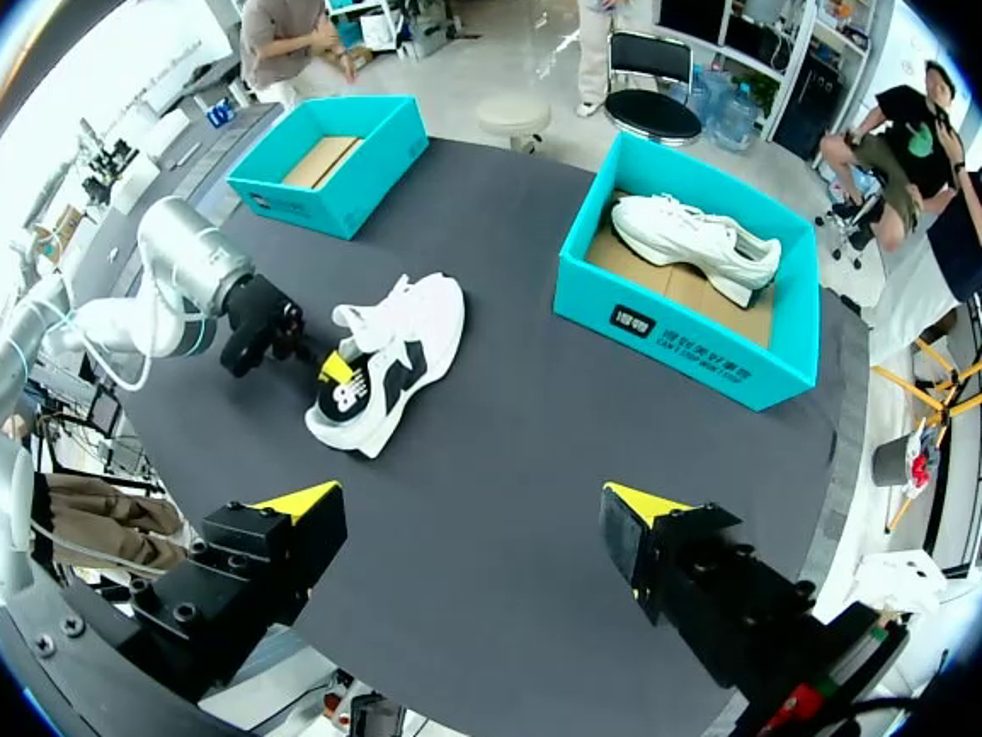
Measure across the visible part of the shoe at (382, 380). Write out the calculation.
Real size: about 25.3 cm
Endpoints: (362, 455), (409, 281)
Apparent size = sqrt((409 - 362)^2 + (455 - 281)^2) = 180 px
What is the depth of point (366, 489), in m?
0.474
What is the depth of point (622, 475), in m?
0.430
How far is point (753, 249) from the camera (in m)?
0.428
